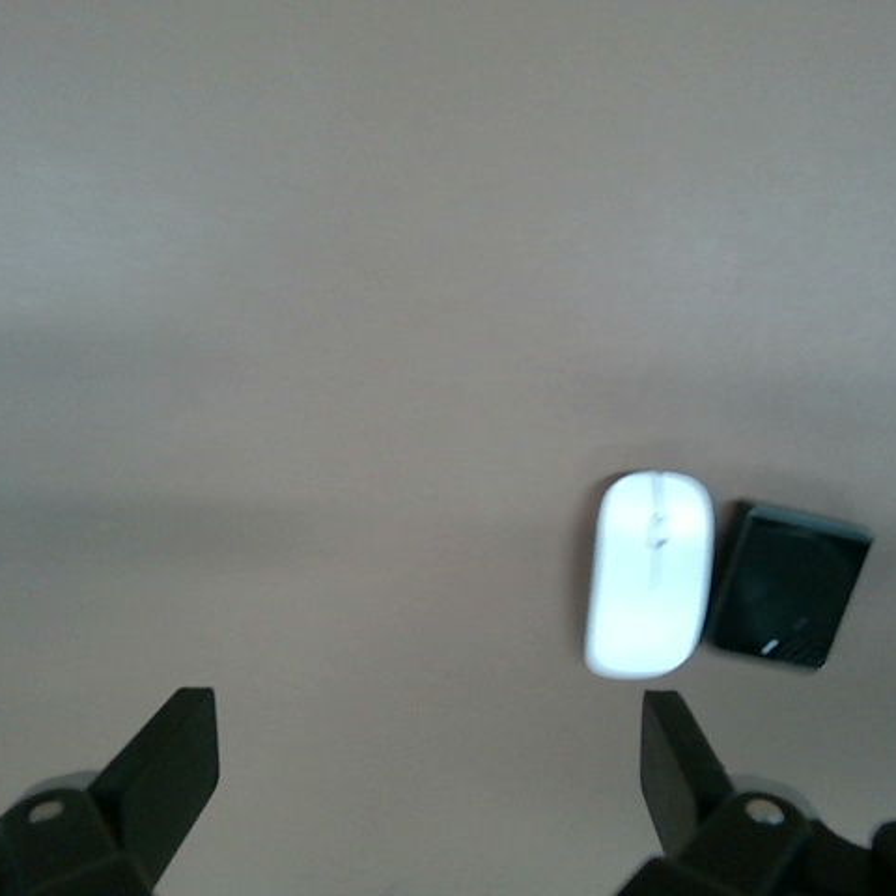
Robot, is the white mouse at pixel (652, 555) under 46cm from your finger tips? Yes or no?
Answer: yes
